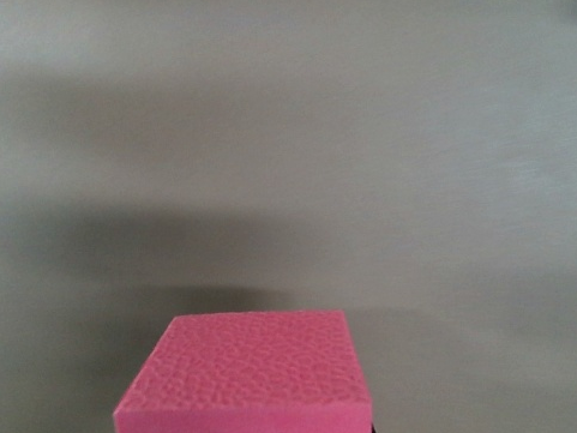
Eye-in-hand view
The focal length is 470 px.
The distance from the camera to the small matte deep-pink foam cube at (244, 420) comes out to 9.9 centimetres.
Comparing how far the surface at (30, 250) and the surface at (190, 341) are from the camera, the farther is the surface at (30, 250).
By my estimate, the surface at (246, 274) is 23.1 centimetres from the camera.
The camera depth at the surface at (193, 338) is 13.7 centimetres.
